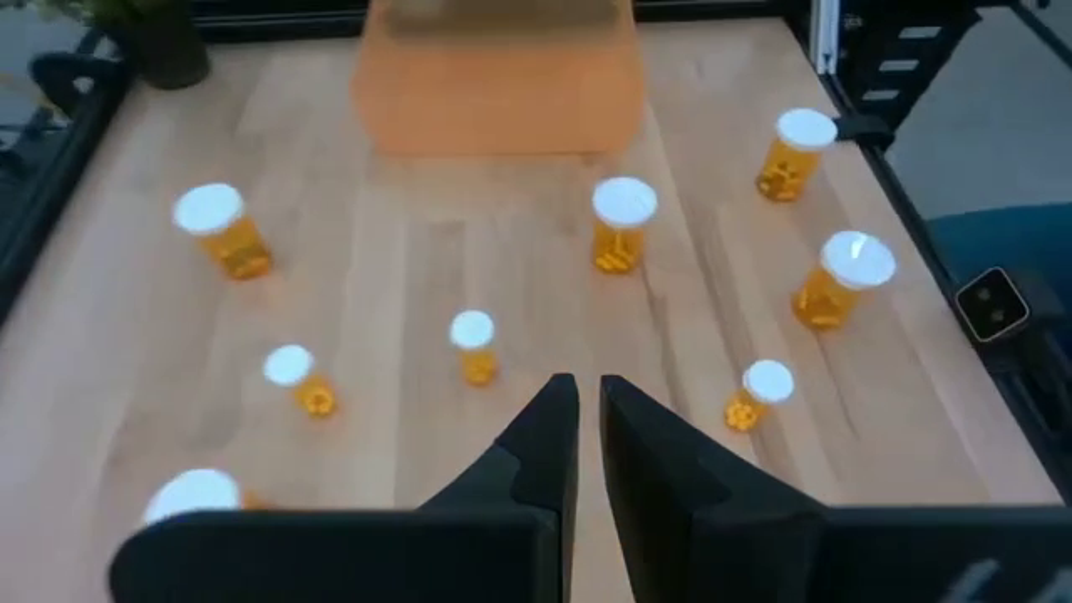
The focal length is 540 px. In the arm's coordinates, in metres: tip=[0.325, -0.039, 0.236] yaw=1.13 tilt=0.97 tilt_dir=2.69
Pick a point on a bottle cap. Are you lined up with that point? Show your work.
Bottle cap: pixel (198, 493)
Going straight down, the gripper lands at: (552, 587)
Gap right in the image ~ -0.183 m
Gap up in the image ~ 0.032 m
Image right, in the arm's axes = (cos(yaw), sin(yaw)) = (cos(1.13), sin(1.13)) = (0.427, 0.904)
Image up, in the arm's axes = (-sin(yaw), cos(yaw)) = (-0.904, 0.427)
Move = gap right * image right + gap up * image up = -0.183 * (0.427, 0.904) + 0.032 * (-0.904, 0.427) = (-0.107, -0.152) m
Goal = tip + move = (0.325, -0.039) + (-0.107, -0.152) = (0.218, -0.191) m
Distance to move = sqrt((-0.107)**2 + (-0.152)**2) = 0.186 m
Lined up (within 0.02 m)? 0.186 >= 0.02, so no
